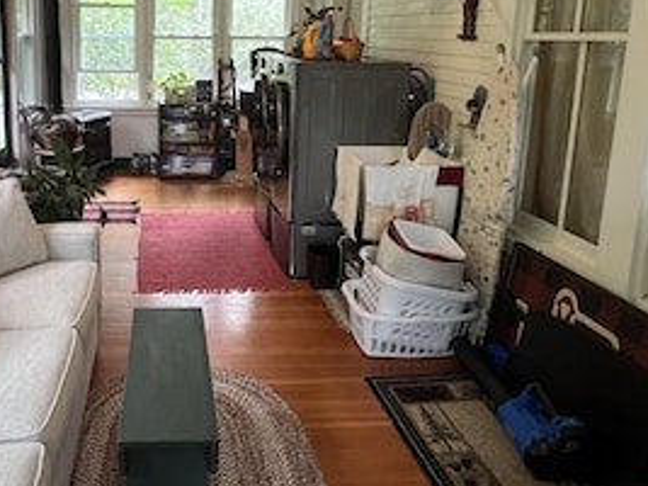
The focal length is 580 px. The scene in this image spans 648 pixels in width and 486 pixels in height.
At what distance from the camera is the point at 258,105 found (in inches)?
165

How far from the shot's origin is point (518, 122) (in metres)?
2.69

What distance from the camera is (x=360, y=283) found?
307 cm

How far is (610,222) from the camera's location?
233cm

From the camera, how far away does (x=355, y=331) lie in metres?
3.08

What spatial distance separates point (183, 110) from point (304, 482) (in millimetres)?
4236

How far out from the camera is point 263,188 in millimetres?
4227

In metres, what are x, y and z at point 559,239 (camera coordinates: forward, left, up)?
(2.69, -0.92, 0.05)

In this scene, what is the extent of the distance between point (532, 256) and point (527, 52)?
90 cm

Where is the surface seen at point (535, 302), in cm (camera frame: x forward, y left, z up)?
(268, -81, -20)

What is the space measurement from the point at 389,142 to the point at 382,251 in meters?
0.94

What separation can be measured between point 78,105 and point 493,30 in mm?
4373

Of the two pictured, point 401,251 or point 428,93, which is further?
point 428,93

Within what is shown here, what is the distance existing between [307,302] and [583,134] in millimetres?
1633

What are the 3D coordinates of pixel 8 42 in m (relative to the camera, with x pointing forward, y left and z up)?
(4.20, 2.59, 1.64)

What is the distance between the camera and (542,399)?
8.02 ft

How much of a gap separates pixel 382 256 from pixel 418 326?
1.17ft

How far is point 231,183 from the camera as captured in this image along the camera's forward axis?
5.70m

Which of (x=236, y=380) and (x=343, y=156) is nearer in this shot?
(x=236, y=380)

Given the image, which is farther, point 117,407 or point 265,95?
point 265,95

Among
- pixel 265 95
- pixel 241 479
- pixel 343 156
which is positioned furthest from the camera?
pixel 265 95

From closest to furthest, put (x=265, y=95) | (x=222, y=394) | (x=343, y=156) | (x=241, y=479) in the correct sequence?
(x=241, y=479)
(x=222, y=394)
(x=343, y=156)
(x=265, y=95)

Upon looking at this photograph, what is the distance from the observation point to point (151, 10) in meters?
5.53
